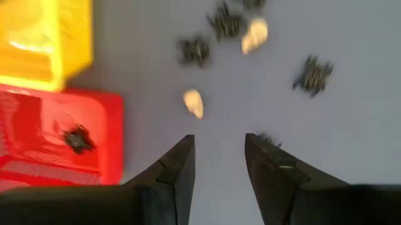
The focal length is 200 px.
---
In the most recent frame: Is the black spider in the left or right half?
Left
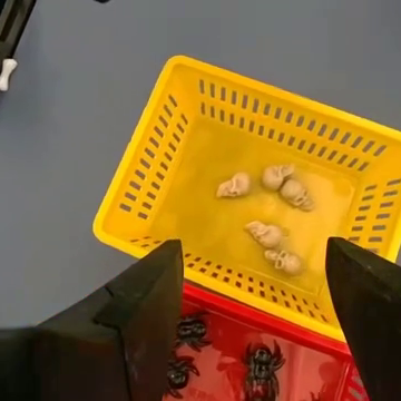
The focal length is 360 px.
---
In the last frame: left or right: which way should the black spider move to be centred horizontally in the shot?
Left
